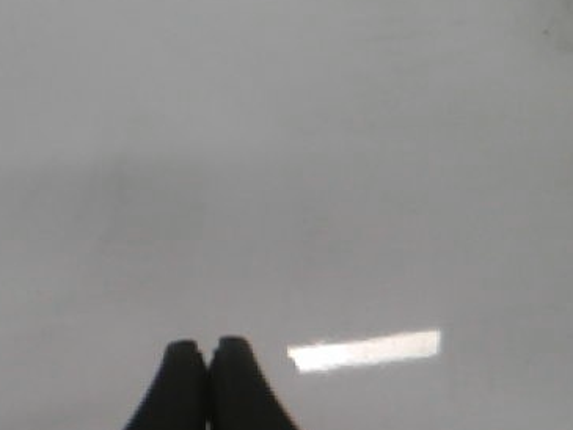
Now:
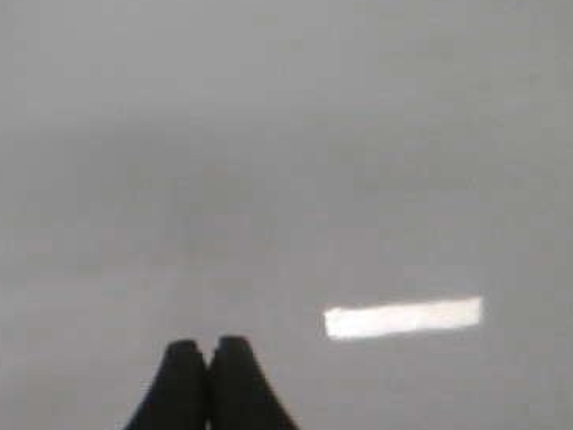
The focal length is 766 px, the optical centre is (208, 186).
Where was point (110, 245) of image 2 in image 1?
[41, 190]
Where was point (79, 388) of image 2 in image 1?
[6, 337]
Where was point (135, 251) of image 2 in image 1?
[67, 196]
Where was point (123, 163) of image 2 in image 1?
[55, 106]
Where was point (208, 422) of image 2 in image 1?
on the gripper
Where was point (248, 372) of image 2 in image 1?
on the gripper
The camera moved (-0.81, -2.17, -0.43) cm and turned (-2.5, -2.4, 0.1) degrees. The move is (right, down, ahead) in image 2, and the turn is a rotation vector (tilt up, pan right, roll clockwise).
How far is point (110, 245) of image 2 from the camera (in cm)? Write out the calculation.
Match in image 1: (41, 190)
Lens distortion: small
With the camera's turn undone = (41, 190) rotated by (2.5, 2.4, -0.1) degrees = (74, 157)
Disparity in y = 157 - 245 = -88 px
Pixels from centre = 157 - 186 = -29 px
Depth = (focal length * move down - pixels from centre * move ahead) / disparity = (766 * (-2.17) - (-29) * (-0.43)) / (-88) = (-1662.22 - 12.47) / (-88) = -1674.69 / (-88) = 19.0 cm
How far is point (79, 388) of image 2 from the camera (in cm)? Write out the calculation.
Match in image 1: (6, 337)
Lens distortion: small
With the camera's turn undone = (6, 337) rotated by (2.5, 2.4, -0.1) degrees = (42, 302)
Disparity in y = 302 - 388 = -86 px
Pixels from centre = 302 - 186 = 116 px
Depth = (focal length * move down - pixels from centre * move ahead) / disparity = (766 * (-2.17) - 116 * (-0.43)) / (-86) = (-1662.22 - (-49.88)) / (-86) = -1612.34 / (-86) = 18.7 cm
